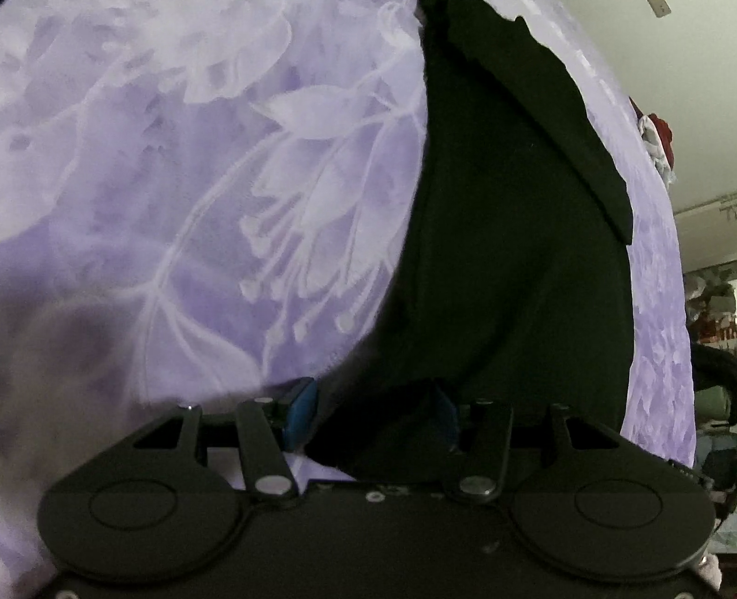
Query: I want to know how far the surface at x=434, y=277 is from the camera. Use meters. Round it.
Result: Approx. 0.17 meters
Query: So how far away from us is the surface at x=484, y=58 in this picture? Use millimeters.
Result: Approx. 243 millimeters
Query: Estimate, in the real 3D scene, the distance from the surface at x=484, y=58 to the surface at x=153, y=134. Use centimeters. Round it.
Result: Approx. 28 centimeters
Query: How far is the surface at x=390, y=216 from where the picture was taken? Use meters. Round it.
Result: Approx. 0.16 meters
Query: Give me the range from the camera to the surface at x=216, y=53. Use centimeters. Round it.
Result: Approx. 13 centimeters
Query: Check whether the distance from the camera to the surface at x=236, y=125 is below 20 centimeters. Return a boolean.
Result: True
